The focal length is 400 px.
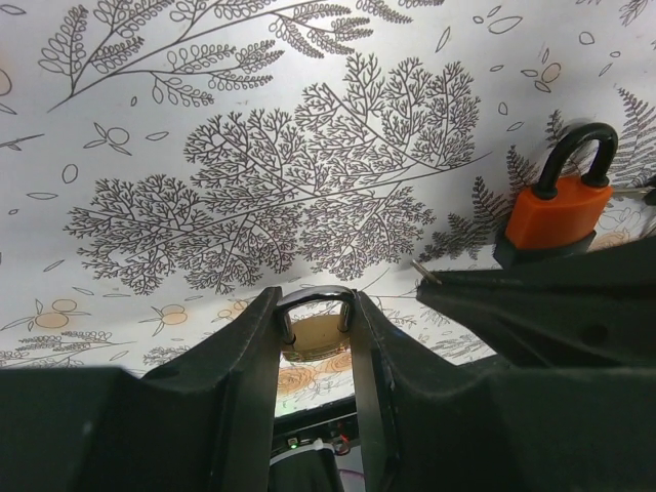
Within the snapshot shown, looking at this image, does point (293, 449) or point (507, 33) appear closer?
point (507, 33)

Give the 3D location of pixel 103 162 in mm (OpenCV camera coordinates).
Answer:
(-66, -27, 121)

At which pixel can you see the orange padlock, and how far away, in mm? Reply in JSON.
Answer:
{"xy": [559, 212], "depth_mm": 175}

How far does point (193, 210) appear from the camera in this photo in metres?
0.143

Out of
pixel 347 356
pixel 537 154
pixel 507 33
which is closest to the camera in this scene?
pixel 507 33

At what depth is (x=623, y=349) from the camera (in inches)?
4.76

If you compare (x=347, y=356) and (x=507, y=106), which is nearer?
(x=507, y=106)

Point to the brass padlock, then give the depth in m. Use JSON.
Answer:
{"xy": [313, 343], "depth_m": 0.160}

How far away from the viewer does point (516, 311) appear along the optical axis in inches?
6.09

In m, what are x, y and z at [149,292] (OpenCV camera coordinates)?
(-0.071, 0.018, 0.167)

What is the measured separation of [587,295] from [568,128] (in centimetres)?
7.3

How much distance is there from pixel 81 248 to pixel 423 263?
0.153m

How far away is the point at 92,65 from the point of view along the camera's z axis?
0.335ft

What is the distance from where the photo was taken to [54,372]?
0.111ft

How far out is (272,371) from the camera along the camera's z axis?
4.04 inches

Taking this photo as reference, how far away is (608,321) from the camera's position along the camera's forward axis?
0.422 ft

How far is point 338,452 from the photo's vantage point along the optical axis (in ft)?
1.125

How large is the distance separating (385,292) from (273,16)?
0.148 metres

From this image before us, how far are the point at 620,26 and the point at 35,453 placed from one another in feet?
0.618
